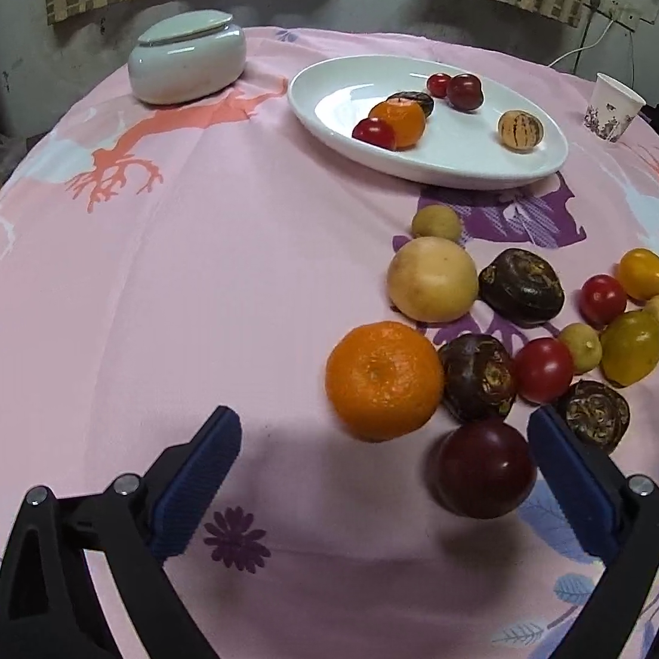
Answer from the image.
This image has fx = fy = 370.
If this photo were converted to a disparity image with closer points shown lighter, which would be darker, the fruit near (384, 372) or the small round red tomato near (603, 299)?
1. the small round red tomato
2. the fruit
-> 1
If a ripple spread out evenly in all directions from the camera, which object would it pass second, the small round red tomato near (603, 299) or the fruit near (384, 372)?
1. the fruit
2. the small round red tomato
-> 2
To place a cup beside the small round red tomato near (603, 299) on the side away from the fruit near (384, 372), should it go left or right of the small round red tomato near (603, 299) in the image?
1. left
2. right
-> 2
To tow the small round red tomato near (603, 299) farther from the fruit near (384, 372), which way should the robot drag it, left or right?
1. left
2. right
-> 2
